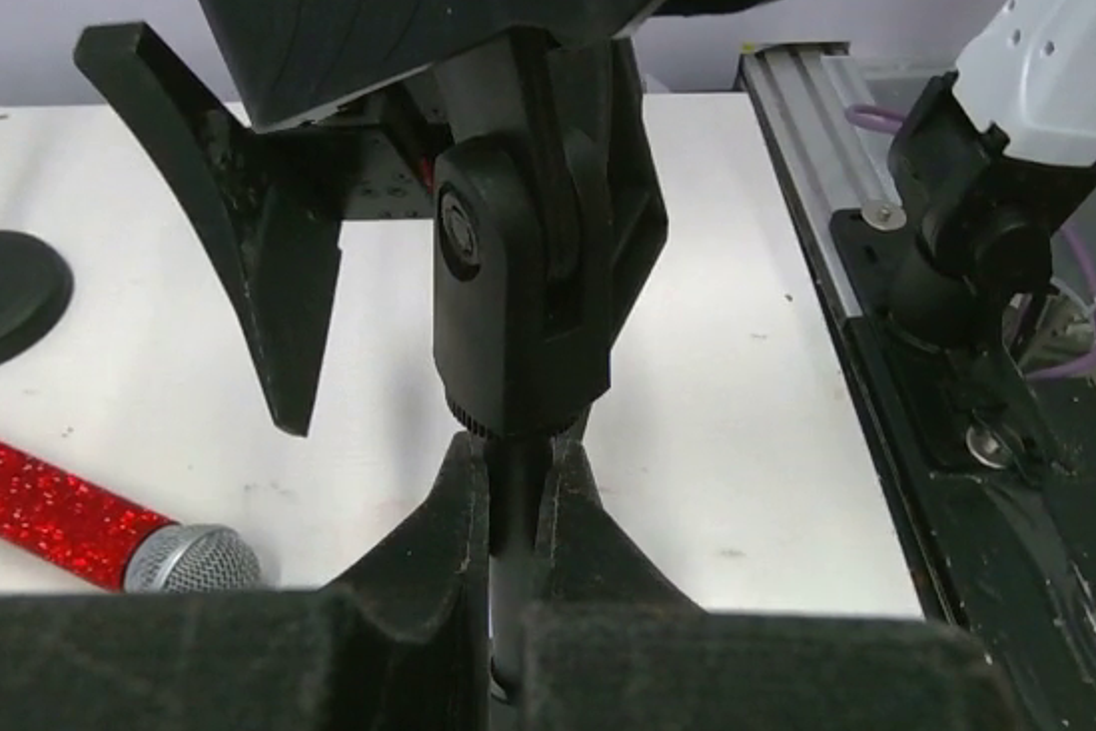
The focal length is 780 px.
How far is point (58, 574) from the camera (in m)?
0.368
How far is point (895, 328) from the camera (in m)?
0.456
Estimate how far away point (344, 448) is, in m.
0.415
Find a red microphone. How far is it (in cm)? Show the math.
Pixel: (26, 502)
Edge pixels: (59, 566), (92, 484)
Apparent size = √((92 - 59)² + (566 - 484)²) = 88 px
Real size ≈ 3.7 cm
Distance from the camera = focal length × real size / apparent size = 780 × 3.7 / 88 = 32.8 cm
